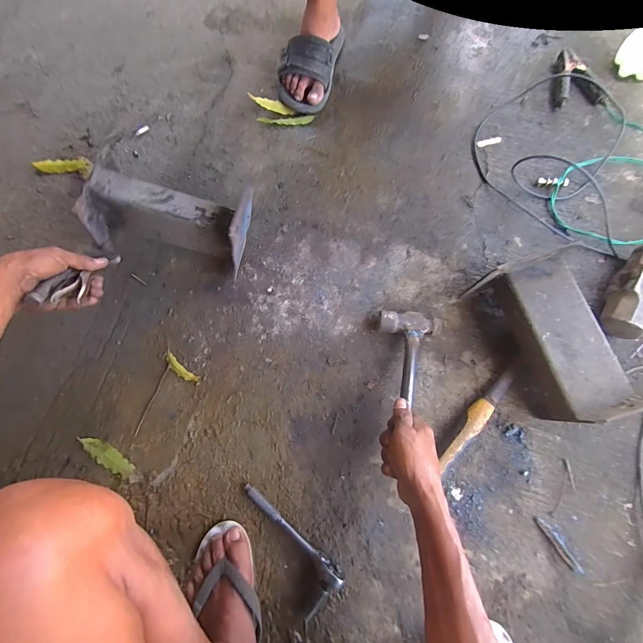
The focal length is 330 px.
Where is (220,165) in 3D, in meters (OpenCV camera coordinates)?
(-0.209, -0.322, 0.673)

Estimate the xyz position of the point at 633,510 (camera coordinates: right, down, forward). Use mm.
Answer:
(462, 280, 482)

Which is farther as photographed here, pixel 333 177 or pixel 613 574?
pixel 333 177

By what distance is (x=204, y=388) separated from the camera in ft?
1.858

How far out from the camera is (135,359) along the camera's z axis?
0.581 meters

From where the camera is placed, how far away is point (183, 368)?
57.1 cm

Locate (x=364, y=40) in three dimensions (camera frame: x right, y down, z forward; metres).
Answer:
(0.096, -0.631, 0.732)

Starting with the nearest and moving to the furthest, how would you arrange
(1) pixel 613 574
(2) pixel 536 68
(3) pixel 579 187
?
(1) pixel 613 574, (3) pixel 579 187, (2) pixel 536 68

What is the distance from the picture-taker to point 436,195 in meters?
0.632

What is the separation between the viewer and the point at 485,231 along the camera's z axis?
612mm

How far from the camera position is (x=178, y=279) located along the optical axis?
2.027 feet

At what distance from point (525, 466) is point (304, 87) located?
79.8cm

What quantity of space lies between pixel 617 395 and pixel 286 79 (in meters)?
0.795

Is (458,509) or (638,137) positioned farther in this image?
(638,137)

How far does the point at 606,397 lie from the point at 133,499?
2.350 ft

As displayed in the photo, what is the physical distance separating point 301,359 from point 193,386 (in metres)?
0.193

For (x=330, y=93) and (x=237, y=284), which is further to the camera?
(x=330, y=93)

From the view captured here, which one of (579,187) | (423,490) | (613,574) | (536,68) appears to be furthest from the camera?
(536,68)

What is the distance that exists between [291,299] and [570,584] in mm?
597

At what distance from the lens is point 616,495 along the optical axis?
1.621ft

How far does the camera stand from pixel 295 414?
1.798 feet

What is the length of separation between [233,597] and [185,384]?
314 mm

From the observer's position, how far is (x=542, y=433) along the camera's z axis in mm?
516
